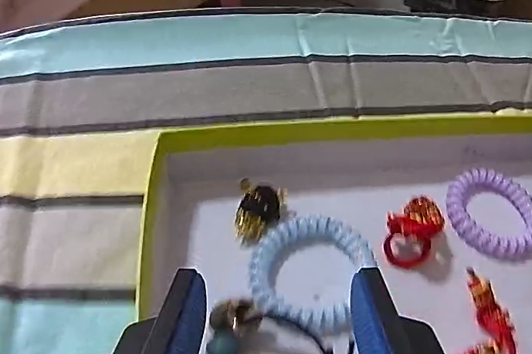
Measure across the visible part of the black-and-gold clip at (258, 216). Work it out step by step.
Real span ~ 2.6 cm
Opposite edges: (254, 242), (264, 184)
Apparent span = sqrt((264 - 254)**2 + (242 - 184)**2) = 59 px
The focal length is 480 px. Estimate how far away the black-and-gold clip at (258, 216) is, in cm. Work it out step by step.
Distance = focal length * real span / apparent span = 480 * 2.6 / 59 = 21.2 cm
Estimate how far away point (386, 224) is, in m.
0.218
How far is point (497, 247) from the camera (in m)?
0.204
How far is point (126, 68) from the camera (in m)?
0.288
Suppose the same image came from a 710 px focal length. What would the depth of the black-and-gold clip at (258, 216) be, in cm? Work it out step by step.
Distance = focal length * real span / apparent span = 710 * 2.6 / 59 = 31.3 cm
